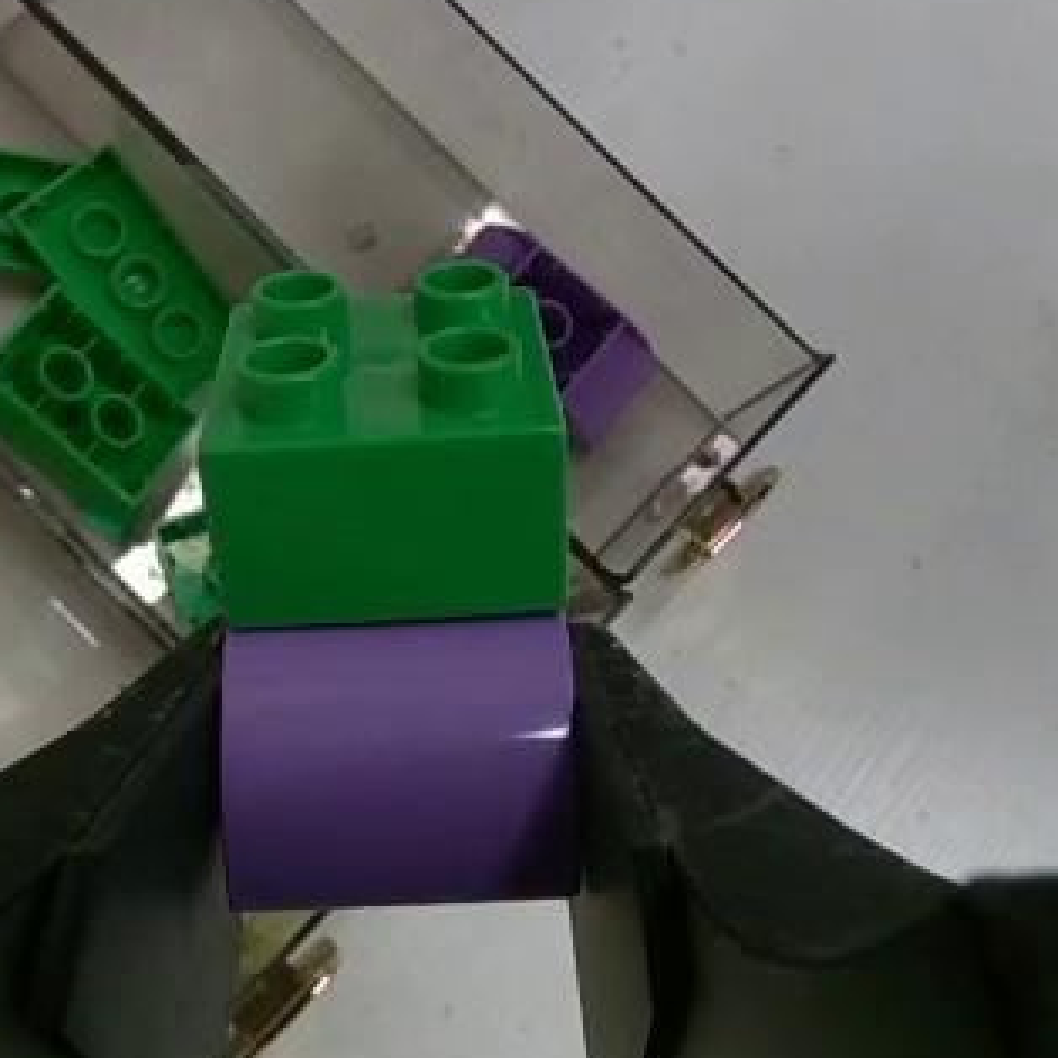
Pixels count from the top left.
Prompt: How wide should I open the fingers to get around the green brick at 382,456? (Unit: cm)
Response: Maybe 3.2 centimetres.

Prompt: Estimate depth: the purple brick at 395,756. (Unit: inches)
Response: About 4.6 inches.

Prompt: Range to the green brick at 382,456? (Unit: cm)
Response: It's 11.5 centimetres away.

